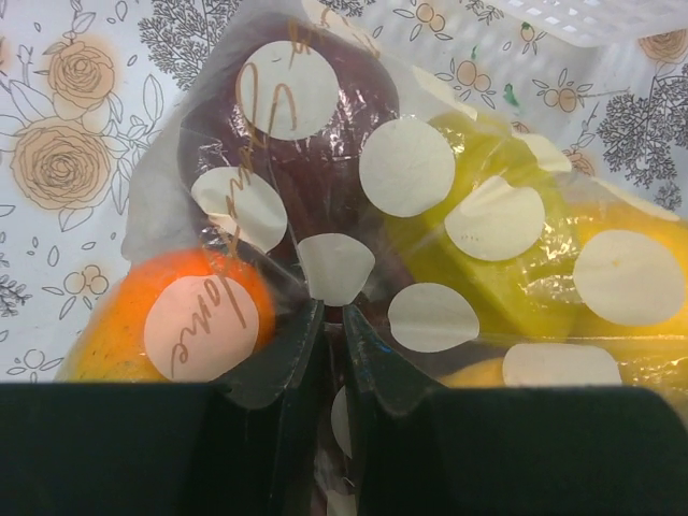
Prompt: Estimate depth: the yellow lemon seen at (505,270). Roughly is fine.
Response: 139 mm

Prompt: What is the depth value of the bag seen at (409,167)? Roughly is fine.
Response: 133 mm

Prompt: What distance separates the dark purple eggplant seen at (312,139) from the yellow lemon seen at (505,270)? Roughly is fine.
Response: 76 mm

